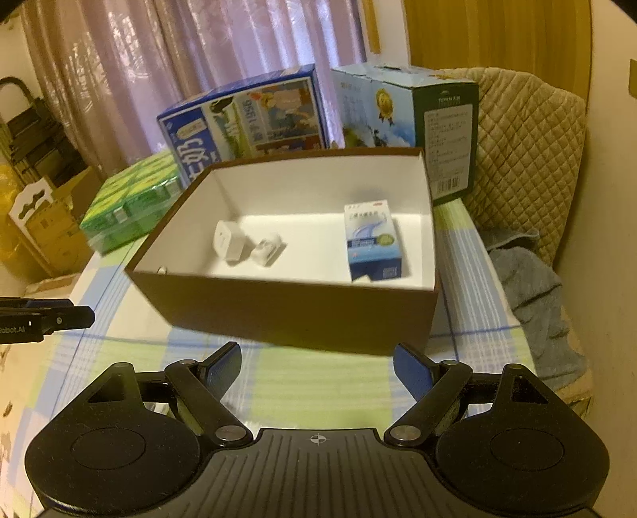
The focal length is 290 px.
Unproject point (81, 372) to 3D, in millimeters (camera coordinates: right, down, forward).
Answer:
(-390, 159, 360)

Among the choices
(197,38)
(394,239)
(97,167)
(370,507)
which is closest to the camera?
(370,507)

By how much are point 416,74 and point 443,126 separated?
9.7 centimetres

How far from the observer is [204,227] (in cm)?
46.0

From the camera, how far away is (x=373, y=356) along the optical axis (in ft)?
1.03

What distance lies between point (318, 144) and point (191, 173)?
0.816 feet

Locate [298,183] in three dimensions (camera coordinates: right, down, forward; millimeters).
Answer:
(-29, -146, 454)

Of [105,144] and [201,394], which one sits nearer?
[201,394]

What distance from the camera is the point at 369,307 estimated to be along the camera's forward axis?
0.24 metres

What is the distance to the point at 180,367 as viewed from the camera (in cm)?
8.8

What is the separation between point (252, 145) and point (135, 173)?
0.36 metres

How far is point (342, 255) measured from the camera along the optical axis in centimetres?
42.2

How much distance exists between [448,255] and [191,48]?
1.46m

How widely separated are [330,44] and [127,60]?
105.4cm

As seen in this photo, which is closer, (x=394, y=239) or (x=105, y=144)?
(x=394, y=239)

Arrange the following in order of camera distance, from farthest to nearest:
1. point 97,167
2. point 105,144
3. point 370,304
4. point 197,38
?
point 97,167 > point 105,144 > point 197,38 > point 370,304

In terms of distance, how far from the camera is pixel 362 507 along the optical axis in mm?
38

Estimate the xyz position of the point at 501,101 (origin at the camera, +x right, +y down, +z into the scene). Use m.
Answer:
(0.375, -0.354, 0.442)

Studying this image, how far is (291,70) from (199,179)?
0.782 feet

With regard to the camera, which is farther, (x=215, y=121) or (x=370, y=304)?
(x=215, y=121)

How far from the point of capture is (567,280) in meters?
0.68

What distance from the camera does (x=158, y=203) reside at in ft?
1.75

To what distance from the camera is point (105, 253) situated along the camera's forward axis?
56.9cm
